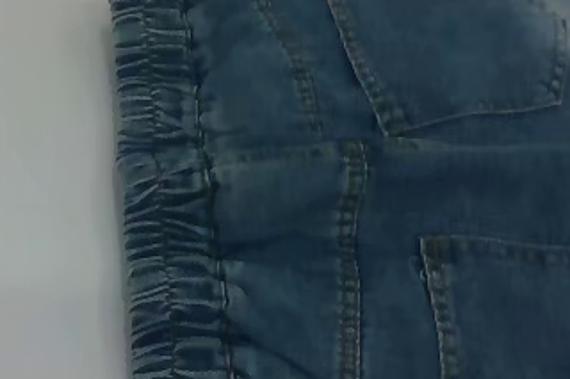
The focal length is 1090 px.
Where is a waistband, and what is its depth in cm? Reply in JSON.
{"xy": [168, 193], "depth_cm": 49.8}
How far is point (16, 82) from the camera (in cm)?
56.1
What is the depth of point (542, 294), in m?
0.502
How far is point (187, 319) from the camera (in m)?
0.469
